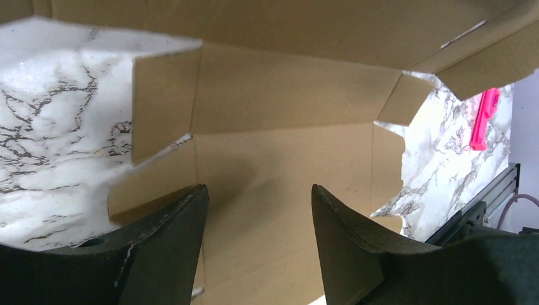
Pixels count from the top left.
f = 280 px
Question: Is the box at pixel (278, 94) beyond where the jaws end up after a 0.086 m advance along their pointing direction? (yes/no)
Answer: No.

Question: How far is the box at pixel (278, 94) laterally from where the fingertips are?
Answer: 0.011 m to the right.

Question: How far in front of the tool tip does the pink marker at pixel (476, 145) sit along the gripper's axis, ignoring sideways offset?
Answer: Around 0.196 m.

